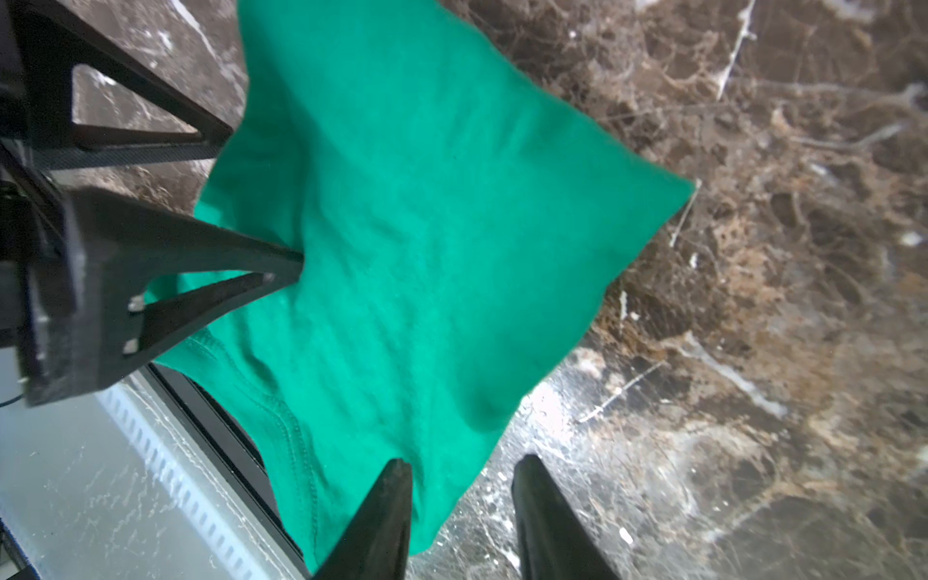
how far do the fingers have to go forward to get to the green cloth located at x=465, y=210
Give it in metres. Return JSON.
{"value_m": 0.063}
